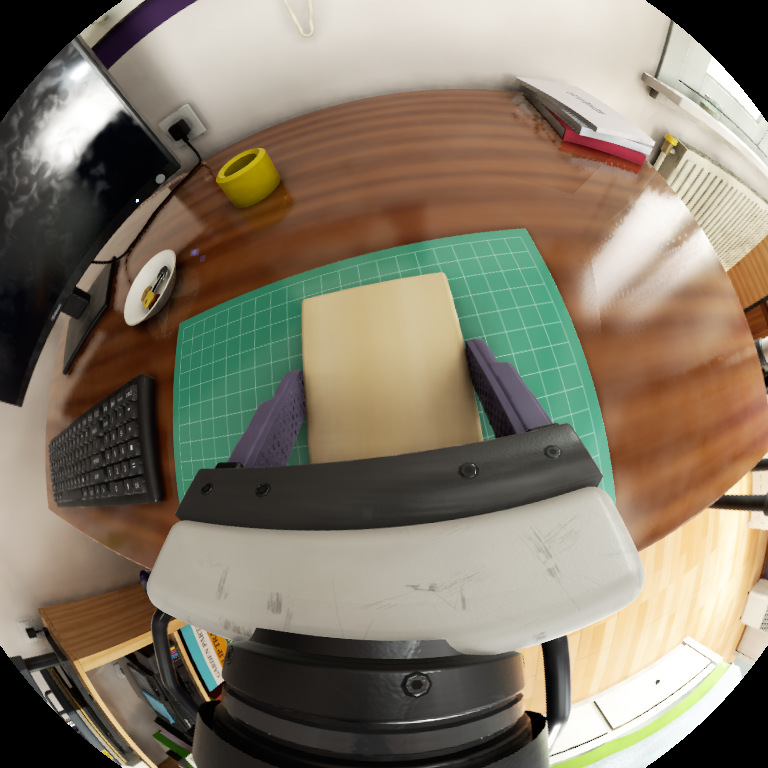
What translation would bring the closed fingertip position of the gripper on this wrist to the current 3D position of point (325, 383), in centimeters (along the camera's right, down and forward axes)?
(-3.1, 0.7, -0.5)

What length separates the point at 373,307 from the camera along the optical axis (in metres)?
0.15

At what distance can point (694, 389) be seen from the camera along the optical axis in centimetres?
14.4

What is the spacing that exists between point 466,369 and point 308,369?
8.4 centimetres

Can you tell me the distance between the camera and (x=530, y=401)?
0.09 metres

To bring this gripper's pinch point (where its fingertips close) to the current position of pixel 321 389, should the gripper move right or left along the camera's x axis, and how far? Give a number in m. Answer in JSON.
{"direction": "left", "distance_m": 0.033}

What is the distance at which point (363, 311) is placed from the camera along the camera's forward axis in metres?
0.15

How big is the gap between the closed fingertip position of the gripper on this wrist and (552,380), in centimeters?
11.9

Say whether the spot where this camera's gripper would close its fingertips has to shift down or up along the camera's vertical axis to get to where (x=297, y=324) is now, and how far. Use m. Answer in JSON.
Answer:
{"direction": "up", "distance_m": 0.040}

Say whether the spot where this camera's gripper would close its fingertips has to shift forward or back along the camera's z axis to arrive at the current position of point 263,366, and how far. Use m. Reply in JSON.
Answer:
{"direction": "forward", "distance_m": 0.056}

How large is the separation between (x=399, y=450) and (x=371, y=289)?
9.2 centimetres

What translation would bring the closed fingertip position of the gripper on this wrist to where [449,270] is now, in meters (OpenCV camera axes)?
(0.051, -0.081, 0.050)

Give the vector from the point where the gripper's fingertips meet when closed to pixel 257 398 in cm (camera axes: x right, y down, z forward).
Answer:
(-9.9, 1.9, 5.1)

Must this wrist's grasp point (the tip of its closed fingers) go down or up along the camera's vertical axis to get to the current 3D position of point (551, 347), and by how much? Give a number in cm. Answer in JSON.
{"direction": "up", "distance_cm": 1.9}

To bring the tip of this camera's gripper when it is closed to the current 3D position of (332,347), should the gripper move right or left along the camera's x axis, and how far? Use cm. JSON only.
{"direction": "left", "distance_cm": 2.8}

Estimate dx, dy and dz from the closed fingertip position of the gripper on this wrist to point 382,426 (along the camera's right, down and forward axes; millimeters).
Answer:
(-1, 29, -15)

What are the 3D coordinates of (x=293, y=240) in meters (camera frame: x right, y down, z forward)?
(-0.089, -0.142, 0.242)

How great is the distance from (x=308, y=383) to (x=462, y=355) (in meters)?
0.08

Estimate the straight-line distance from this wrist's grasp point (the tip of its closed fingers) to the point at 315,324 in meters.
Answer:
0.05

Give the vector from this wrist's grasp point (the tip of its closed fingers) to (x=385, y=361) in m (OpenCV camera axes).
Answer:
(0.001, -0.004, -0.008)
